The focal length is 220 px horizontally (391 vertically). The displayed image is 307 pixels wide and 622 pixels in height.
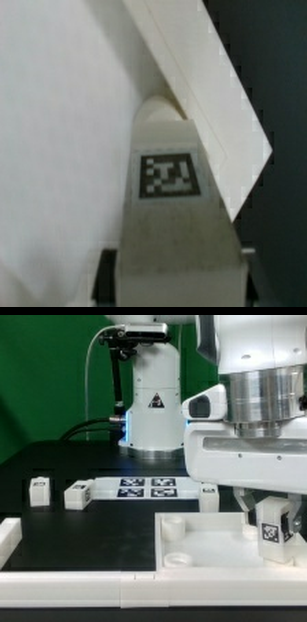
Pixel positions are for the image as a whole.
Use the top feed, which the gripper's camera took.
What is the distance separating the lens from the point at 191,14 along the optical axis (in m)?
0.109

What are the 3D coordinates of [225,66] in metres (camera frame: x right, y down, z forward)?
(0.037, -0.025, 0.115)

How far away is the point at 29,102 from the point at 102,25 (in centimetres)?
5.2

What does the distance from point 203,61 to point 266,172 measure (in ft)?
0.265

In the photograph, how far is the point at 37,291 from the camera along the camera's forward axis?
15.2 cm

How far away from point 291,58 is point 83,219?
0.509 feet

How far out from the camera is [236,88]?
0.118m

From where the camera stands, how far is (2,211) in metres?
0.141

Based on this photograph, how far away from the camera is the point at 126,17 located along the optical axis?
0.429 feet

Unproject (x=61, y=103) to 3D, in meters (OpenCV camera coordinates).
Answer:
(-0.059, -0.017, 0.134)

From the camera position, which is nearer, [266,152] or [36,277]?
[266,152]

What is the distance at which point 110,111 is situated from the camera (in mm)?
139

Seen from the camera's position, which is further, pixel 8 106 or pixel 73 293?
pixel 73 293

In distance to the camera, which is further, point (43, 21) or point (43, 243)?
point (43, 243)

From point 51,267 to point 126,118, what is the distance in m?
0.079

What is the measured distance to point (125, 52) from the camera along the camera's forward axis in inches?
5.27

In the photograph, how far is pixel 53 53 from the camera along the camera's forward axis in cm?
13.0
